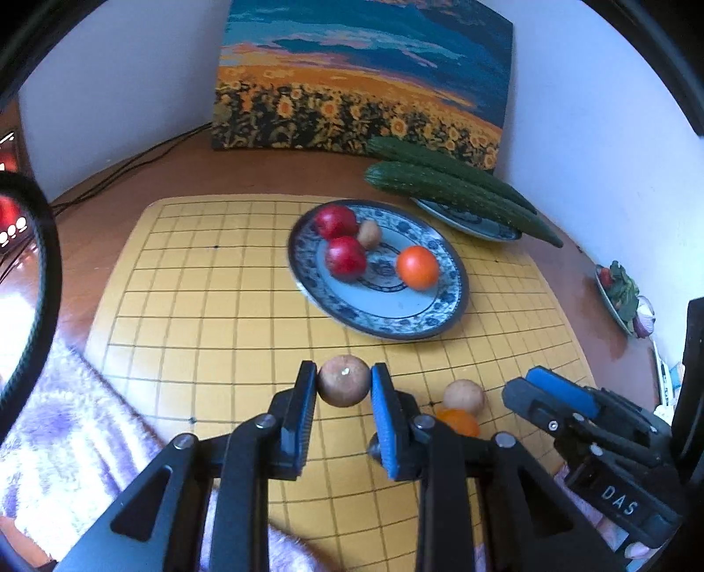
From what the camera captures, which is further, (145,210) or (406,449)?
(145,210)

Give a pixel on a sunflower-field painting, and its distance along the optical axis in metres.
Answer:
[361, 75], 0.288 metres

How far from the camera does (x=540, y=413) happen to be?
0.320 ft

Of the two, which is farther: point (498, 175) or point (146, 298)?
point (498, 175)

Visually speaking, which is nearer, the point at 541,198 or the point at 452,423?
the point at 452,423

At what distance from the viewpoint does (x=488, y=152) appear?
0.393 meters

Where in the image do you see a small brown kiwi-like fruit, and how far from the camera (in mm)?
(368, 233), 206 mm

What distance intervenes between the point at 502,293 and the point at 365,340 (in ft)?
0.528

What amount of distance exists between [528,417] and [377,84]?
0.429m

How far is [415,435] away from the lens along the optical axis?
0.243 feet

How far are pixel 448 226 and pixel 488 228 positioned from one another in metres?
0.059

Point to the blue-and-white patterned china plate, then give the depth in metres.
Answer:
(453, 304), 0.196 metres

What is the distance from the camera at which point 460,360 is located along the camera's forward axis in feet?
0.586

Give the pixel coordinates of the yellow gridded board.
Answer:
[211, 308]

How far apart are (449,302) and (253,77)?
0.375 m

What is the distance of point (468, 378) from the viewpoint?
0.170 metres

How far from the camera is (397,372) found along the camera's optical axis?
0.164 metres

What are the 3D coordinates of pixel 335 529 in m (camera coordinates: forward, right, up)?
(0.101, -0.002, -0.117)

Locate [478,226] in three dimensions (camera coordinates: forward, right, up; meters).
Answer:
(0.290, 0.169, 0.090)

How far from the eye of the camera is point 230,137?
306 millimetres

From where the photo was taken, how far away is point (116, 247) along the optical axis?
180 millimetres

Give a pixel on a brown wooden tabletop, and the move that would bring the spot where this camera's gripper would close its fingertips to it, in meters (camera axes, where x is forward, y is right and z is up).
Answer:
[185,172], offset (0.138, -0.194, 0.195)

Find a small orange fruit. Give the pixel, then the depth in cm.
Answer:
(460, 423), 12.1 cm
